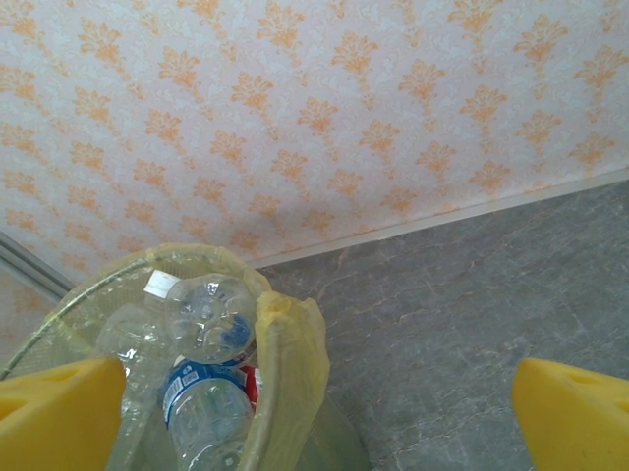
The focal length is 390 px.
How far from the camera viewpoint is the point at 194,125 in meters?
0.546

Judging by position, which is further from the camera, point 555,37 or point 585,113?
point 585,113

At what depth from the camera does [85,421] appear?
0.079 m

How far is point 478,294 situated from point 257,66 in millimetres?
414

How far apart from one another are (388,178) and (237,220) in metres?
0.270

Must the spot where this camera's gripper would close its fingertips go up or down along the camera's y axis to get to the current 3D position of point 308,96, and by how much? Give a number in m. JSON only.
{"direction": "up", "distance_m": 0.217}

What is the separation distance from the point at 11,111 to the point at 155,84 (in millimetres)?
219

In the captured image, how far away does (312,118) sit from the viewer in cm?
53.5

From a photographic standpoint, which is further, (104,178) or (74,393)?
(104,178)

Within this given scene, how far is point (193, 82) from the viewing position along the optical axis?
50.1 centimetres

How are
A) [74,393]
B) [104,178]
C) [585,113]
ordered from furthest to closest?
[104,178]
[585,113]
[74,393]

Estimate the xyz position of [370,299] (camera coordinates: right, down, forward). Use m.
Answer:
(0.076, 0.100, 0.566)

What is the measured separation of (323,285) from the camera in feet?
2.025

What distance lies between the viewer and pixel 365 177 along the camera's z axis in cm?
60.3

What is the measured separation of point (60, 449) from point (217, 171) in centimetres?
55.9

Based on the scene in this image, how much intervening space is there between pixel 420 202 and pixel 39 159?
0.607m

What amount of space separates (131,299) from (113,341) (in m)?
0.059

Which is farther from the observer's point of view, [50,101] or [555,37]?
[50,101]

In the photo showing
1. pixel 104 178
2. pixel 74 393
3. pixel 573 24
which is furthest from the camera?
pixel 104 178

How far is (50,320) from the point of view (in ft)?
1.083

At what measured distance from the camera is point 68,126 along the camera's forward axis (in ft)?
1.804

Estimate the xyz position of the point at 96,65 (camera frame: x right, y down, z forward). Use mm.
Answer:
(-284, -214, 487)

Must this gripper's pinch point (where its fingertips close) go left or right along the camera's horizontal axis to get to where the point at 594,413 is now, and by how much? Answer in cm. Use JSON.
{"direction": "right", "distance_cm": 4.9}

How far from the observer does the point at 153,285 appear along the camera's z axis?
320 millimetres

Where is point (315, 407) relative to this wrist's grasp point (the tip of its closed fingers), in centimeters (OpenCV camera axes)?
(-0.2, 8.0, 15.7)

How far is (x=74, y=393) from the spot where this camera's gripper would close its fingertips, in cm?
5.2

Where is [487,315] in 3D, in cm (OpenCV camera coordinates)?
(21.5, 10.6, 48.5)
